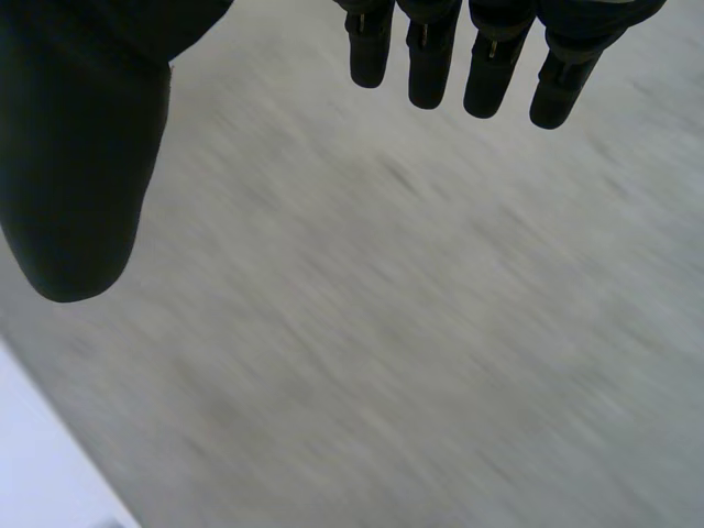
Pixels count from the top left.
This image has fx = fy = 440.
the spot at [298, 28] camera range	69 centimeters.
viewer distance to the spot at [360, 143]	65 centimeters.
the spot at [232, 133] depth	65 centimeters.
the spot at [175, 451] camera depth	56 centimeters.
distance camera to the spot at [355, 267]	62 centimeters.
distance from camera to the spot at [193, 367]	58 centimeters.
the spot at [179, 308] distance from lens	59 centimeters.
